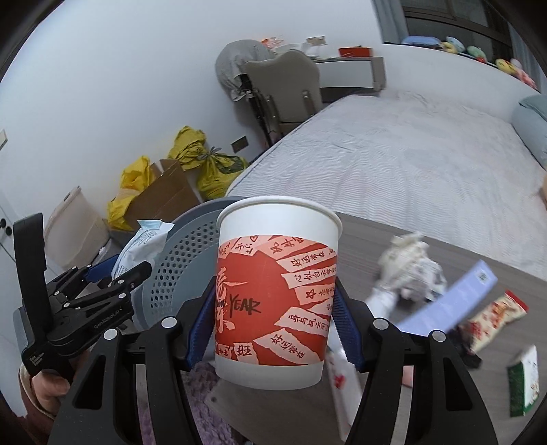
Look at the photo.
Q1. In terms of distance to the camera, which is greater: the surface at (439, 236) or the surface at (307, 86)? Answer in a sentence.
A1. The surface at (307, 86) is the farther one.

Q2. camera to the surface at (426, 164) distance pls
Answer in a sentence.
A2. That's 472mm.

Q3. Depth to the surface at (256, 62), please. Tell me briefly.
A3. Estimated at 895mm.

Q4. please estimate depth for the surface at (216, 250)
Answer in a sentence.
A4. That's 419mm.

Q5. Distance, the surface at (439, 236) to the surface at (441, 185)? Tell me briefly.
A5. Looks like 185mm.

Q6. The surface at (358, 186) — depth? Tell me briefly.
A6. Close to 477mm.

